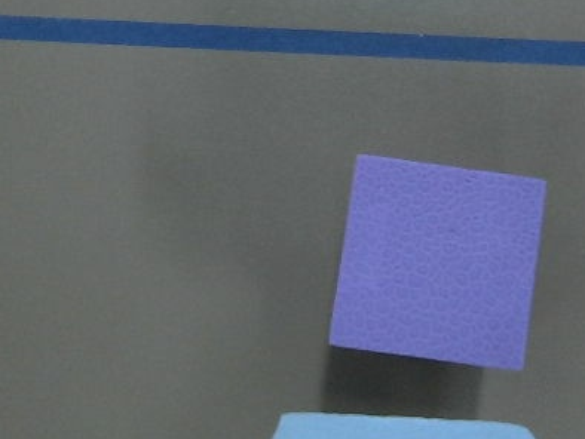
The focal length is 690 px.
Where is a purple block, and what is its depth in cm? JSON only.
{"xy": [441, 239], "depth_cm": 21.4}
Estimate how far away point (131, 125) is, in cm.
28.0
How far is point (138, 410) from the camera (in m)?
0.271
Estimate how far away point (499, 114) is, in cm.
27.8
